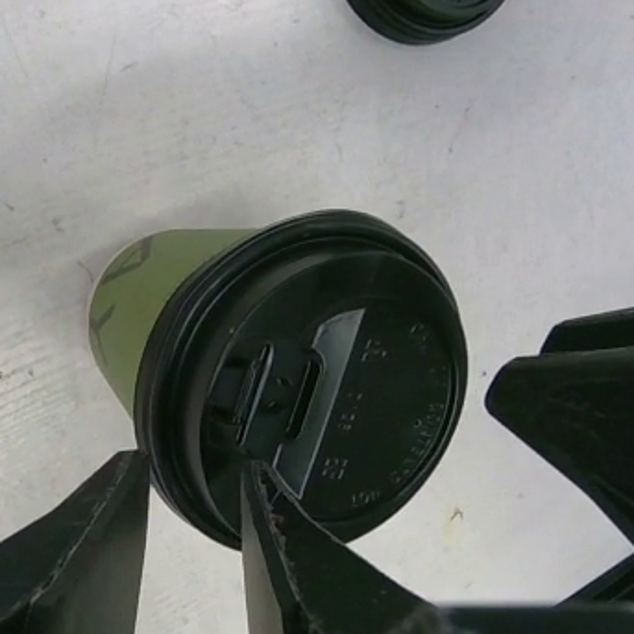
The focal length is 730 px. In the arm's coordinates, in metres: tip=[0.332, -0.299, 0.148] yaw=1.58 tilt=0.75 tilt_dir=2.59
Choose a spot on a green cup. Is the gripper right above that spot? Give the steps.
Green cup: pixel (128, 300)
Spot straight below the gripper: (164, 450)
Error right in the picture: about 0.014 m, after correcting for the viewing angle (in raw pixels, the point is left of the landing spot)
Error up in the picture: about 0.025 m
Picture right, in the arm's axes = (cos(yaw), sin(yaw)) = (cos(1.58), sin(1.58)) = (-0.009, 1.000)
Picture up, in the arm's axes = (-sin(yaw), cos(yaw)) = (-1.000, -0.009)
Move = error right * picture right + error up * picture up = 0.014 * (-0.009, 1.000) + 0.025 * (-1.000, -0.009) = (-0.025, 0.014) m
New position = tip + move = (0.332, -0.299) + (-0.025, 0.014) = (0.307, -0.285) m
Distance to move = sqrt((-0.025)^2 + 0.014^2) = 0.029 m
Lined up (within 0.02 m)? 0.029 >= 0.02, so no
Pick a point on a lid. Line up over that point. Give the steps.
Lid: pixel (341, 381)
Spot straight below the gripper: (164, 450)
Error right in the picture: about 0.043 m
Error up in the picture: about 0.013 m
Picture right, in the arm's axes = (cos(yaw), sin(yaw)) = (cos(1.58), sin(1.58)) = (-0.009, 1.000)
Picture up, in the arm's axes = (-sin(yaw), cos(yaw)) = (-1.000, -0.009)
Move = error right * picture right + error up * picture up = 0.043 * (-0.009, 1.000) + 0.013 * (-1.000, -0.009) = (-0.013, 0.043) m
New position = tip + move = (0.332, -0.299) + (-0.013, 0.043) = (0.319, -0.256) m
Distance to move = sqrt((-0.013)^2 + 0.043^2) = 0.045 m
Already lined up (within 0.02 m)? 0.045 >= 0.02, so no
